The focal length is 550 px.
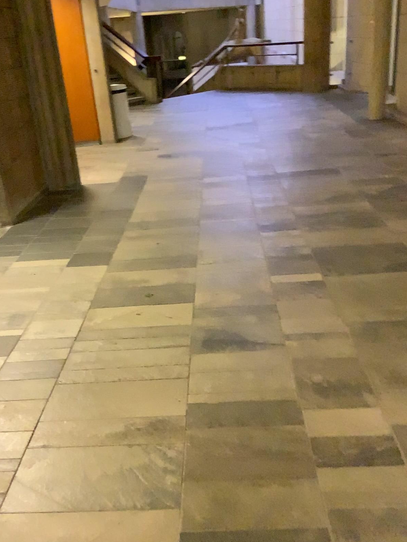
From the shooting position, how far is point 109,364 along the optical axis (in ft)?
8.37

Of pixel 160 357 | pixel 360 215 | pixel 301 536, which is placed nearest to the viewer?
pixel 301 536

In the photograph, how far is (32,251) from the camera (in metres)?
3.98

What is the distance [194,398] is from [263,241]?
1767 millimetres

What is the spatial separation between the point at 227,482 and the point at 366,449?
507mm

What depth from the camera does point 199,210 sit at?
4.57m

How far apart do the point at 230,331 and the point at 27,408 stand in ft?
3.38

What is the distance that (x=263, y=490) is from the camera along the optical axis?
181 centimetres

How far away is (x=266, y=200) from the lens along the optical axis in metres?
4.68

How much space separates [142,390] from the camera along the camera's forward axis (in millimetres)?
2354

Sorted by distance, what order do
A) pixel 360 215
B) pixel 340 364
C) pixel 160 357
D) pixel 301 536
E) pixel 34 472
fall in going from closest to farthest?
1. pixel 301 536
2. pixel 34 472
3. pixel 340 364
4. pixel 160 357
5. pixel 360 215

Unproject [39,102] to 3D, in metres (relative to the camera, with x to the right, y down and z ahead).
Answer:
(-1.49, -1.53, 4.91)

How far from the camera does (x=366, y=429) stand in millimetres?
2040

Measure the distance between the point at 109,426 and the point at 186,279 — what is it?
1347 millimetres

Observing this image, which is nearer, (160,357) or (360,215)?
(160,357)

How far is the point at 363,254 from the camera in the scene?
11.5ft

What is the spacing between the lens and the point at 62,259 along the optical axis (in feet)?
12.5

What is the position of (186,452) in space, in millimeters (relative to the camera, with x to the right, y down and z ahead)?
(-62, 658, 1992)

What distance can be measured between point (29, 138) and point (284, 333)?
3320 mm

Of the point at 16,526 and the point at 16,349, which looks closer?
the point at 16,526

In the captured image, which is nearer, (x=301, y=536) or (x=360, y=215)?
(x=301, y=536)

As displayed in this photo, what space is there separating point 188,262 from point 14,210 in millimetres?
1938

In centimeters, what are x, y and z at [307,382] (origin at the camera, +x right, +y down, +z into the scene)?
(44, 47, 233)
